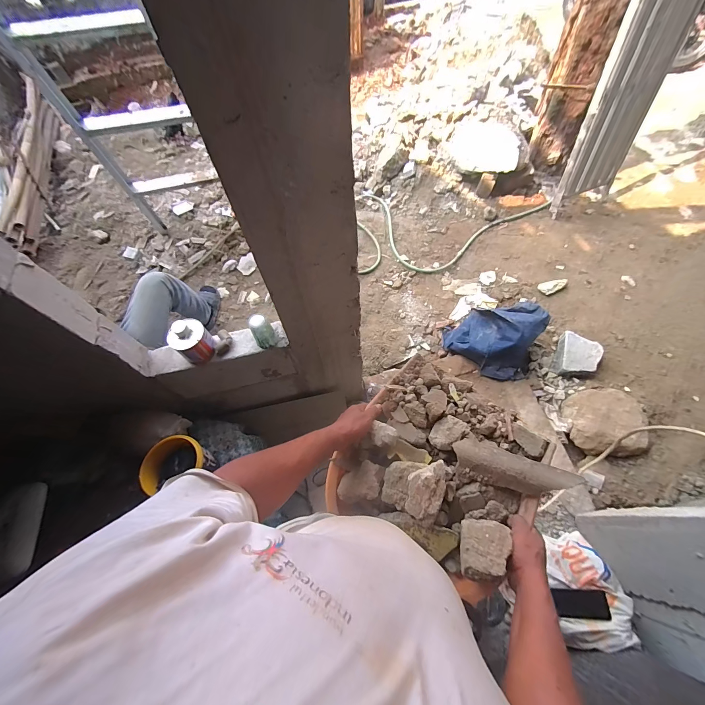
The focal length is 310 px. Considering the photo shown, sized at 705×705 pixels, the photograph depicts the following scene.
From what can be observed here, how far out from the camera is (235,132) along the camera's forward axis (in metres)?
0.424

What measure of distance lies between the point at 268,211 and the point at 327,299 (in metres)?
0.286

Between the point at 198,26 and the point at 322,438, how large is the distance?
1.828 feet

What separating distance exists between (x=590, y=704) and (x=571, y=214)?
241.4 centimetres

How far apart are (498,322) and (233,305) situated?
1.499m

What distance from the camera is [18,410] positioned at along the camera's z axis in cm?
85.5

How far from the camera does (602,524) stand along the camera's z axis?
105.5 centimetres

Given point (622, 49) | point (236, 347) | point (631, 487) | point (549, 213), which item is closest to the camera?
point (236, 347)

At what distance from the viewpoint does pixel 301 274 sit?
68.9cm

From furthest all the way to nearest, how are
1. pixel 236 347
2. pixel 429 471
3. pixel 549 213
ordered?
pixel 549 213 → pixel 236 347 → pixel 429 471

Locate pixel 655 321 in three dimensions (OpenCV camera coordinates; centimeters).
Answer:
(168.1, -17.3, 171.0)

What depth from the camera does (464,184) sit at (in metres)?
2.186

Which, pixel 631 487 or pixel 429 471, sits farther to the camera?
pixel 631 487

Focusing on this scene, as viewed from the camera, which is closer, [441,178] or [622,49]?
[622,49]

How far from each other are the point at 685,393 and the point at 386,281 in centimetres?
162.1

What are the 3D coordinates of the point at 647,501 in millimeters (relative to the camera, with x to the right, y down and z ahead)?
(1222, 618, 1279)

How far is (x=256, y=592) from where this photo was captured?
0.659 feet

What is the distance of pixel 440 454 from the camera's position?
2.006 ft

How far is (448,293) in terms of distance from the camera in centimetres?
187.9

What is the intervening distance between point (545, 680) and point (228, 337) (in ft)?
3.026

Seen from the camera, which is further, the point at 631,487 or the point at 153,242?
the point at 153,242

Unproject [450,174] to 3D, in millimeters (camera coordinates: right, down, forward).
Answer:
(677, -1227, 2125)

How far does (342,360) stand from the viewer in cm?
108.5
